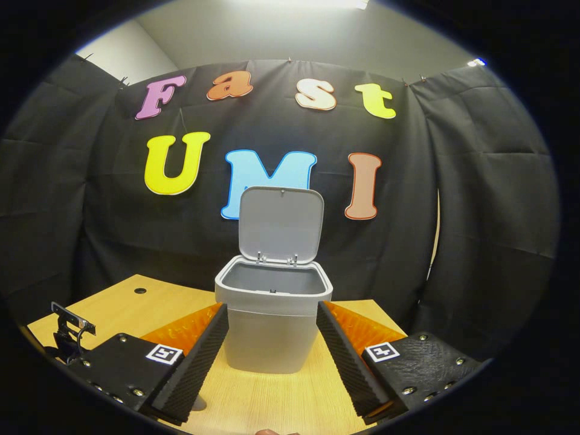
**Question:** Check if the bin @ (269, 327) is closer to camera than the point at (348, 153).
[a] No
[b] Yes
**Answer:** b

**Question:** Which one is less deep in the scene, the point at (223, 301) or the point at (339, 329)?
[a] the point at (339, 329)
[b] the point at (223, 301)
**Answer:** a

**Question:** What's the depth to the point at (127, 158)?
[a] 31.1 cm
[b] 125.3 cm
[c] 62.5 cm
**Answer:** c

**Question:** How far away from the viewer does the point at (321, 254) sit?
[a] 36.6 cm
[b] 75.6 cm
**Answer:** b

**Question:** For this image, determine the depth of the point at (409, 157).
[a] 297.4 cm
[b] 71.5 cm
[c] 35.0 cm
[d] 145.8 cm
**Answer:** b

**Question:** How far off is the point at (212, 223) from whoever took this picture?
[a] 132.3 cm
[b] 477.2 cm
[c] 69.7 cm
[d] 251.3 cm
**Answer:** c

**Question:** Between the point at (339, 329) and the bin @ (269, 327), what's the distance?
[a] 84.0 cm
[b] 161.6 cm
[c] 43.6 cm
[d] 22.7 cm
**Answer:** d

